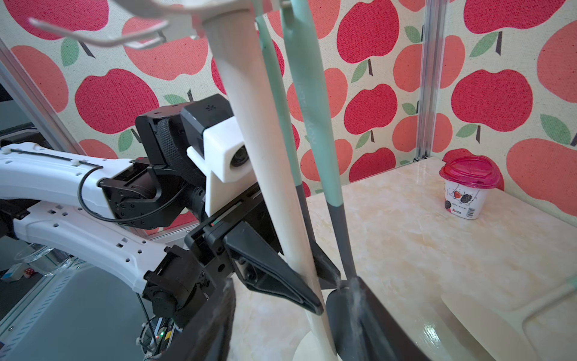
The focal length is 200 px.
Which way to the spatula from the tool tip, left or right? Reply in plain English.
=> The spatula? right.
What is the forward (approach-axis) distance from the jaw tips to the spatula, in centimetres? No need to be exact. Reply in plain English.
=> It's 11 centimetres.
